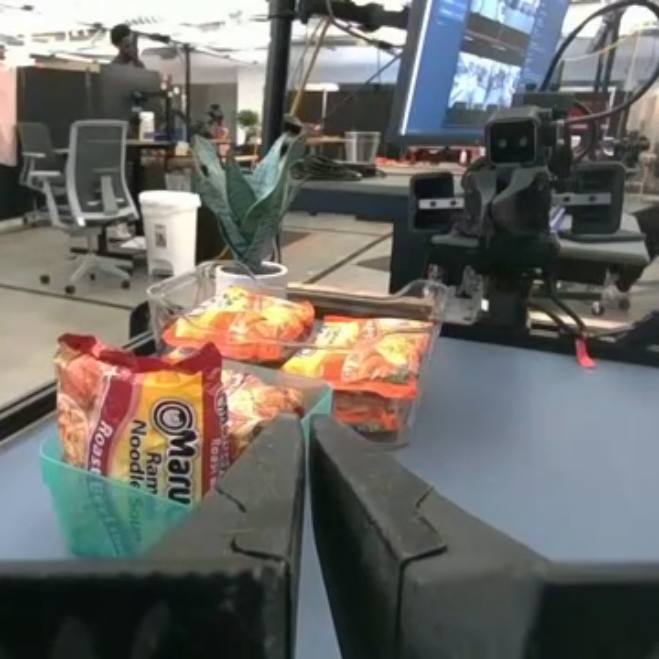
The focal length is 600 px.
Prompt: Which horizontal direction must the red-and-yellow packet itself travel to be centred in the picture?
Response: right

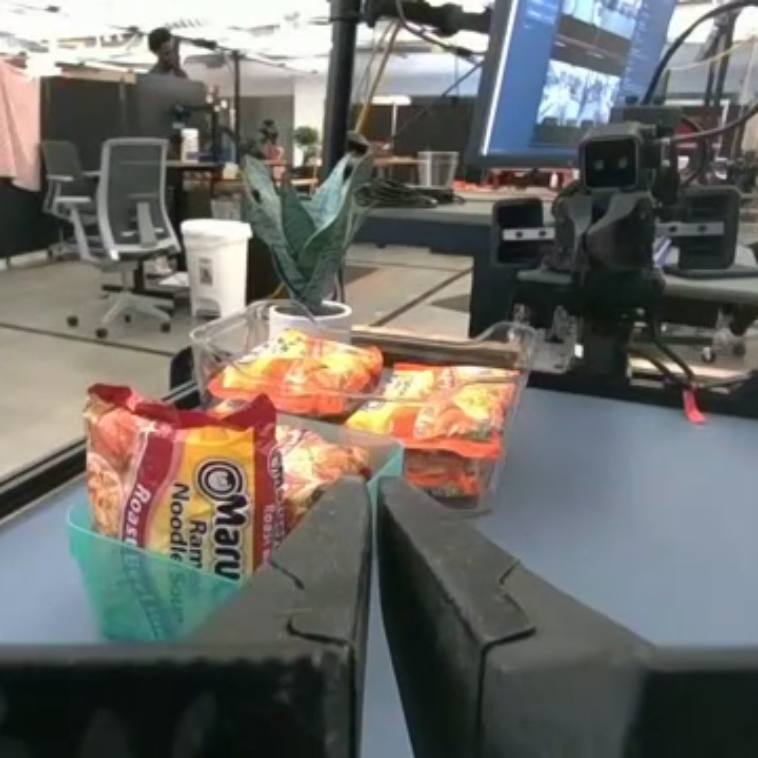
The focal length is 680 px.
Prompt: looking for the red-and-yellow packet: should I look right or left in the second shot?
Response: left

